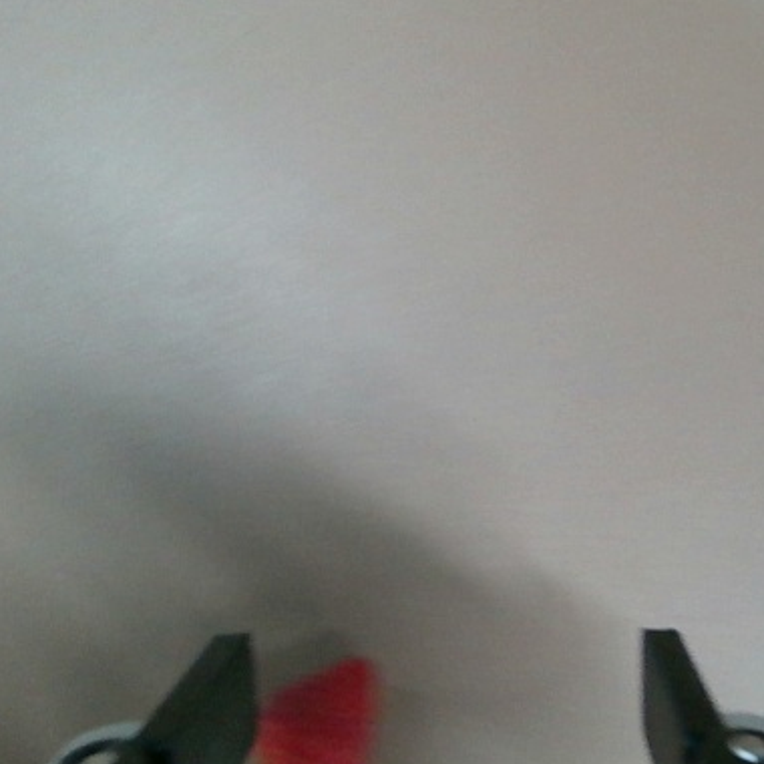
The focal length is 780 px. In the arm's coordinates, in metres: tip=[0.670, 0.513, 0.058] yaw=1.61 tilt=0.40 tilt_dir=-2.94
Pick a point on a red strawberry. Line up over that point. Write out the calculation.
Red strawberry: at (314, 742)
Where the gripper would land: (476, 639)
Offset right in the picture: about -0.041 m
Offset up in the picture: about -0.024 m
Picture right, in the arm's axes = (cos(yaw), sin(yaw)) = (cos(1.61), sin(1.61)) = (-0.039, 0.999)
Picture up, in the arm's axes = (-sin(yaw), cos(yaw)) = (-0.999, -0.039)
Move = offset right * picture right + offset up * picture up = -0.041 * (-0.039, 0.999) + (-0.024) * (-0.999, -0.039) = (0.026, -0.040) m
New position = tip + move = (0.670, 0.513) + (0.026, -0.040) = (0.696, 0.473) m
Distance to move = sqrt(0.026^2 + (-0.040)^2) = 0.048 m
Lined up to begin with (within 0.02 m)? 0.048 >= 0.02, so no
